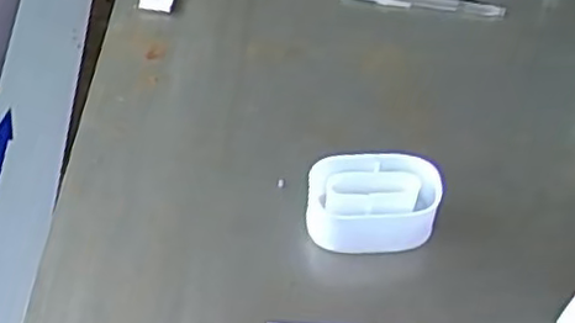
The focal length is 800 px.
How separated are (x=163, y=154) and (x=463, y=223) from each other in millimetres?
225

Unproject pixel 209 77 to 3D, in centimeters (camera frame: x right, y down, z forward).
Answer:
(-6.4, -6.9, 64.8)

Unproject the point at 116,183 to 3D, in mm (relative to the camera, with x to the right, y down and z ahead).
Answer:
(-127, 16, 588)

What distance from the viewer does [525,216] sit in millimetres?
577

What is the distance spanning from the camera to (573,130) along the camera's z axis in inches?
24.61

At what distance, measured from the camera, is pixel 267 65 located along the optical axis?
0.654m

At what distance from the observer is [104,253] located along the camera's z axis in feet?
1.805

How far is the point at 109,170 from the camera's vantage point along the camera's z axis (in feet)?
1.946

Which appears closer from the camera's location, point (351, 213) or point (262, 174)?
point (351, 213)

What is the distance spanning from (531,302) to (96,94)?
351 millimetres

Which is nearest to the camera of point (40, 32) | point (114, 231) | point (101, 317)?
point (101, 317)

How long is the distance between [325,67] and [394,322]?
9.28 inches

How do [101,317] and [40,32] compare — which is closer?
[101,317]

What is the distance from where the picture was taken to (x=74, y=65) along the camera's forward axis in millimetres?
1784

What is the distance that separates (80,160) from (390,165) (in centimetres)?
23.2

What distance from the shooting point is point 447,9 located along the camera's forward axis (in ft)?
2.286

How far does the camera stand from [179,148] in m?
0.602

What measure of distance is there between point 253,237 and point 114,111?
0.157 meters

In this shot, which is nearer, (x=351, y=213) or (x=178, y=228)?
(x=351, y=213)

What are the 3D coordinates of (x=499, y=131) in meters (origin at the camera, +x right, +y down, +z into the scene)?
(0.160, -0.023, 0.618)

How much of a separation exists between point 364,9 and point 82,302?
14.05 inches

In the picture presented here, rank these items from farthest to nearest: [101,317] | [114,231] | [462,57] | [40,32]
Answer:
[40,32] > [462,57] > [114,231] > [101,317]

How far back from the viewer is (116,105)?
0.621 metres
